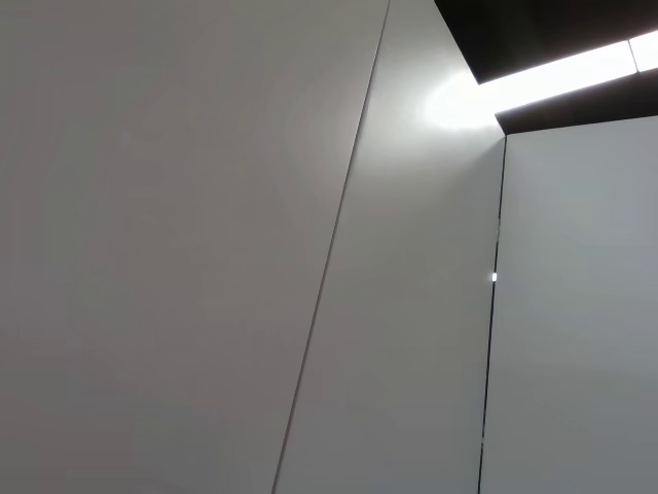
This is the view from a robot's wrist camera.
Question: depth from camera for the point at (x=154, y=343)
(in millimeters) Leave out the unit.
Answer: 393

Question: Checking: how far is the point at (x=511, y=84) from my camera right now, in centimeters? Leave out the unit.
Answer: 202.6

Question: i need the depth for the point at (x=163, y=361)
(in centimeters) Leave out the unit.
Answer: 39.8

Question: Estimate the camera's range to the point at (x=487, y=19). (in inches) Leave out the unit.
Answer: 95.7

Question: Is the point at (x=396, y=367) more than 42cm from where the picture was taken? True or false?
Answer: True.

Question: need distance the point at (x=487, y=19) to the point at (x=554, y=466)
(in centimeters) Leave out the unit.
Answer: 207.8

